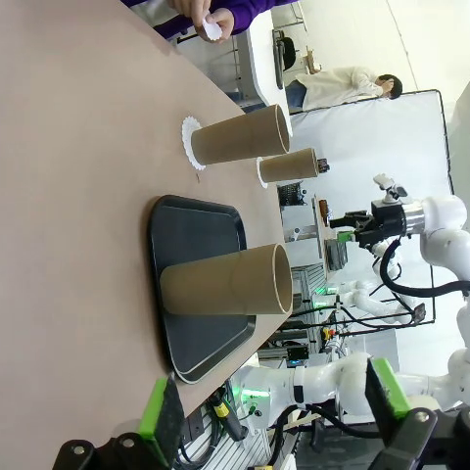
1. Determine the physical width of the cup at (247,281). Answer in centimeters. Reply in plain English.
Best guess: 7.3 centimeters.
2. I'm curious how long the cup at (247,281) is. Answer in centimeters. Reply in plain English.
Maybe 16.7 centimeters.
